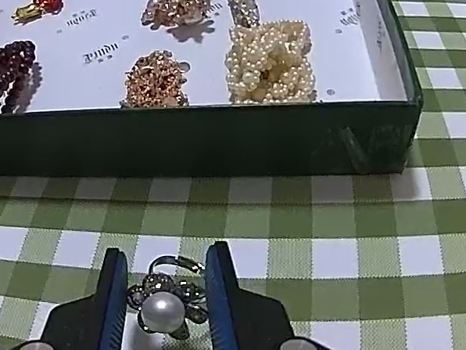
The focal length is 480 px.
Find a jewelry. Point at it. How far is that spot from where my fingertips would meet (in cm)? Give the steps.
Where the fingertips would meet: at (166, 277), depth ≈ 12.9 cm
Jewelry: at (266, 63), depth ≈ 18.4 cm
Forward = object depth - fingertip depth = 18.4 - 12.9 = 5.5 cm
Right of the fingertips ≈ 3.9 cm
Down from the fingertips ≈ -6.9 cm
Straight-line distance = √(forward² + right² + down²) = √(5.5² + 3.9² + (-6.9)²) = 9.6 cm
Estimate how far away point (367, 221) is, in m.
0.143
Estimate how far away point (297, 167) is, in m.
0.158
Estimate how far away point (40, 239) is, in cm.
16.4
